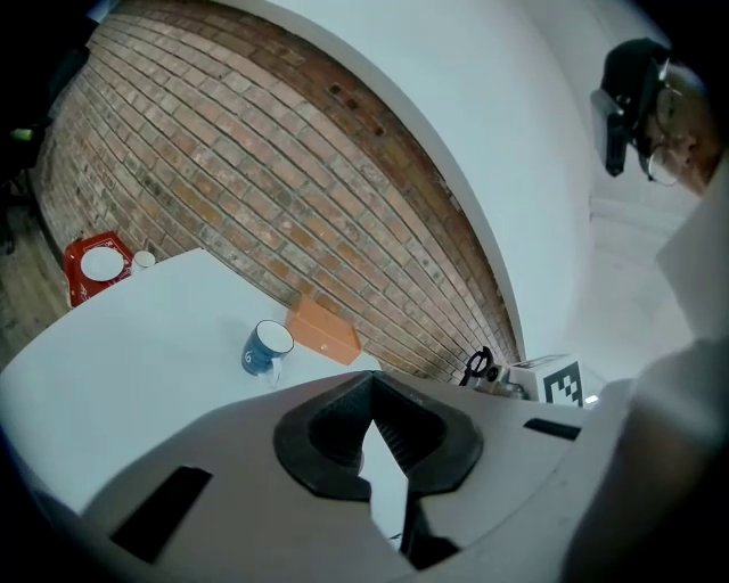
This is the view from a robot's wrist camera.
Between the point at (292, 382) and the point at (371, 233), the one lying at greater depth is the point at (371, 233).
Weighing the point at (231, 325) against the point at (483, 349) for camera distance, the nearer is the point at (231, 325).
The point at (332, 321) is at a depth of 55.2 cm.
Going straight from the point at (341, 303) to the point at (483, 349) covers 75.6 cm.
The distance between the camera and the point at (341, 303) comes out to 59.2 cm.
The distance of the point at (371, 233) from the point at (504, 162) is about 51.6 cm.
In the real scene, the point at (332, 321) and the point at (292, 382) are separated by 24.9 cm, point to point.
